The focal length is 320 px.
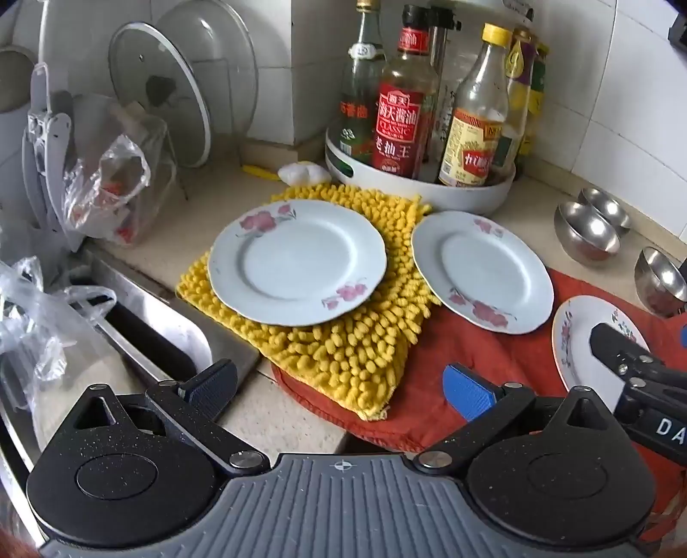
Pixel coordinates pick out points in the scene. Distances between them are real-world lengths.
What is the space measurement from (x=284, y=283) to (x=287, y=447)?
0.472 feet

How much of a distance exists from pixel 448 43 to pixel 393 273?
36.4 cm

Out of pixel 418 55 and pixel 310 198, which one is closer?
pixel 418 55

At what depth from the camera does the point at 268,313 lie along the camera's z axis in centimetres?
25.9

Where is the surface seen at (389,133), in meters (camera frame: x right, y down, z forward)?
(0.051, -0.170, 0.323)

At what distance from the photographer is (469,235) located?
13.85 inches

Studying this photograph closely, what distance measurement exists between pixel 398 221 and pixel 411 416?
0.212 meters

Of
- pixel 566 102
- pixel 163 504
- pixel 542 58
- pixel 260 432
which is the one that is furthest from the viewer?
pixel 566 102

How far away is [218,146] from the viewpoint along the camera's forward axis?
1.413ft

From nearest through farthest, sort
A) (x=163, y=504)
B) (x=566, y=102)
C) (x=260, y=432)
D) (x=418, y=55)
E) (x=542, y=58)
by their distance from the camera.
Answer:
(x=163, y=504)
(x=260, y=432)
(x=418, y=55)
(x=542, y=58)
(x=566, y=102)

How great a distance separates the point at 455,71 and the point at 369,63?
143 mm

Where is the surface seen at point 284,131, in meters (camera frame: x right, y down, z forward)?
(-0.087, -0.229, 0.426)

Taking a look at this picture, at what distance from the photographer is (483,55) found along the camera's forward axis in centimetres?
24.8

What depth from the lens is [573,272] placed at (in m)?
0.348

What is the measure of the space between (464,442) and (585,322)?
12.77 inches

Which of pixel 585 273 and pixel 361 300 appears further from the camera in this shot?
pixel 585 273

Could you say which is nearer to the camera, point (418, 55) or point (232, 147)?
point (418, 55)

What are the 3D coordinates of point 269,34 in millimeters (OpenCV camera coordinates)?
(-99, -341, 323)

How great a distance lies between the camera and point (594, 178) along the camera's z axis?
1.504 feet

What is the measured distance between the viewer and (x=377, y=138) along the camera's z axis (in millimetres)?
340

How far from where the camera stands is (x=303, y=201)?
358 mm

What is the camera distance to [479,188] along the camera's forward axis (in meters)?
0.351

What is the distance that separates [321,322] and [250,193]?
0.827 feet
